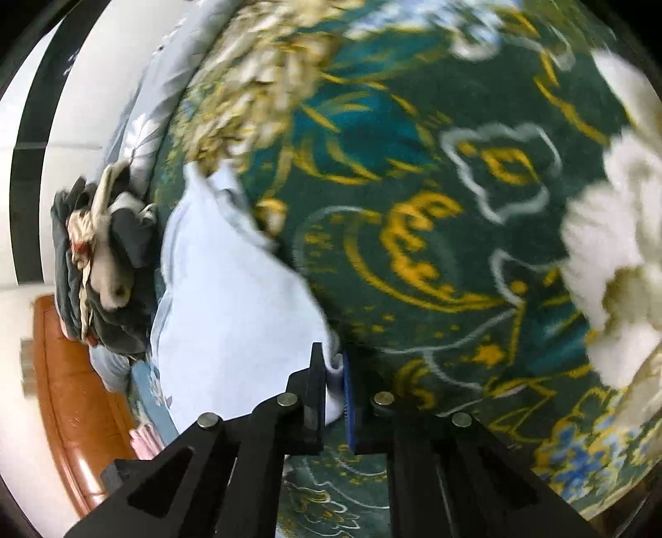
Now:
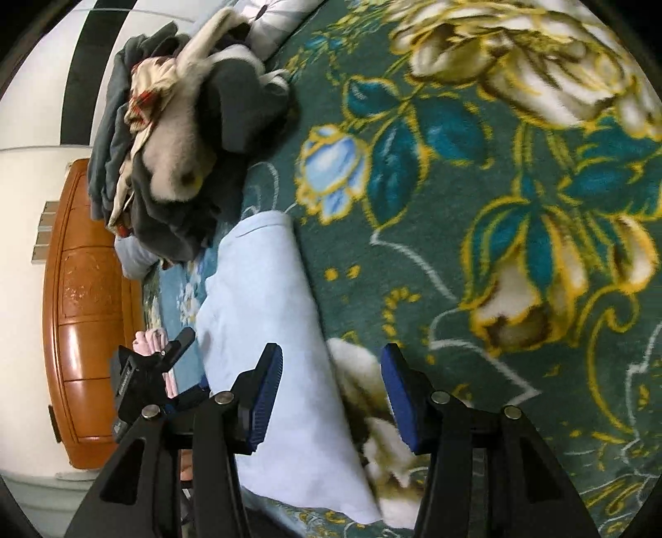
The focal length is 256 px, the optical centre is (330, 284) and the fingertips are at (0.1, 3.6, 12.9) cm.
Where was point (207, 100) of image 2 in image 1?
[115, 240]
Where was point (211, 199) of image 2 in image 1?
[138, 300]
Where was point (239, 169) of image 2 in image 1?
[150, 275]
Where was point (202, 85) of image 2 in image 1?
[109, 232]
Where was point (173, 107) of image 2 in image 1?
[98, 249]
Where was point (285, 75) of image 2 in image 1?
[152, 208]
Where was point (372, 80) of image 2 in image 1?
[181, 202]
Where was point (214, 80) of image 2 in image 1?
[114, 227]
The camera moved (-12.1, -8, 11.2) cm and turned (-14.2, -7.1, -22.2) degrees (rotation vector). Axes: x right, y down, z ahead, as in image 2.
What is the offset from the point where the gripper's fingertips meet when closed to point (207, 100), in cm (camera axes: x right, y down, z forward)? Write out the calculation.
Match in image 1: (115, 240)
Lens distortion: too large to triangulate
Estimated depth ≈ 17.7 cm
Right of the camera ≈ -11.8 cm
Down from the camera ≈ -17.6 cm
From the fingertips = (right, down, depth) - fingertips = (-11.8, -17.6, 17.7) - (0.1, 3.6, 12.9) = (-11.9, -21.2, 4.8) cm
Between the fingers? no
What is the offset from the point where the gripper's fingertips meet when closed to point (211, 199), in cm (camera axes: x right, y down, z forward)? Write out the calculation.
Match in image 1: (138, 300)
Lens distortion: too large to triangulate
Estimated depth ≈ 26.3 cm
Right of the camera ≈ -13.9 cm
Down from the camera ≈ -9.9 cm
From the fingertips = (right, down, depth) - fingertips = (-13.9, -9.9, 26.3) - (0.1, 3.6, 12.9) = (-14.0, -13.5, 13.4) cm
Between the fingers? no
